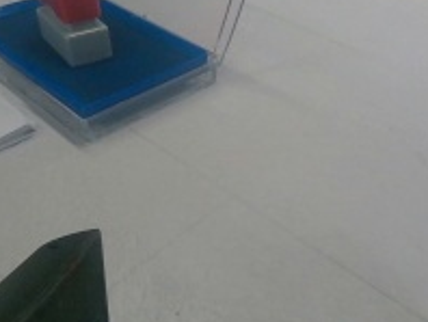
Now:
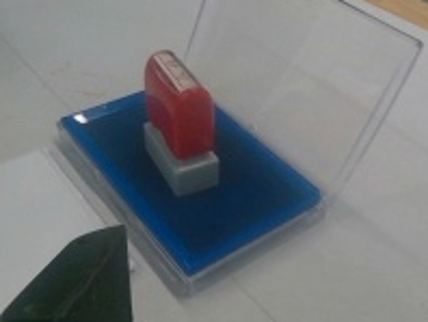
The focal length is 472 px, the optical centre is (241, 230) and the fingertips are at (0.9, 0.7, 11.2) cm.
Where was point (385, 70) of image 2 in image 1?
out of view
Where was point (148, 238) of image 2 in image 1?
[44, 99]
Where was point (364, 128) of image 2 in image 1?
[229, 5]
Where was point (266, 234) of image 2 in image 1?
[157, 85]
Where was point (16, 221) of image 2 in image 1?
out of view
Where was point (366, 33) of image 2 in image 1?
out of view
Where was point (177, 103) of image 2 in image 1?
out of view
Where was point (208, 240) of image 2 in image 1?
[103, 92]
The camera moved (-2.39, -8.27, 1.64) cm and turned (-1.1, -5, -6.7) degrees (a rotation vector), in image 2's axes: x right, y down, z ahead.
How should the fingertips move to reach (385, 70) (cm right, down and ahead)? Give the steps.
Same point in image 1: out of view, so can't triangulate
Depth: about 21.6 cm
Right of the camera = (x - centre x) * depth / focal length = (385 - 241) * 21.6 / 472 = 6.6 cm
Down from the camera = (y - centre y) * depth / focal length = (70 - 230) * 21.6 / 472 = -7.3 cm
Offset = (right, down, depth) - fingertips = (6.6, -7.3, 21.6) - (0.9, 0.7, 11.2) = (5.7, -8.0, 10.4) cm
If I closed now, would that point be between the fingertips? no
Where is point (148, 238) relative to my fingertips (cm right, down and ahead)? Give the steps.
Same point in image 1: (44, 99)
Lens distortion: small
Corrected for the turn = (44, 99) rotated by (1.1, 5, 6.7) degrees = (106, 74)
Disparity in y = 74 - 238 = -164 px
Pixels from centre = 74 - 230 = -156 px
Depth = (focal length * move down - pixels from centre * move ahead) / disparity = (472 * (-8.27) - (-156) * 1.64) / (-164) = (-3903.44 - (-255.84)) / (-164) = -3647.6 / (-164) = 22.2 cm
Right of the camera = (x - centre x) * depth / focal length = (148 - 241) * 22.2 / 472 = -4.4 cm
Down from the camera = (y - centre y) * depth / focal length = (238 - 230) * 22.2 / 472 = 0.4 cm
Offset = (right, down, depth) - fingertips = (-4.4, 0.4, 22.2) - (0.9, 0.7, 11.2) = (-5.3, -0.3, 11.0) cm
If I closed now, would that point be between the fingertips? no
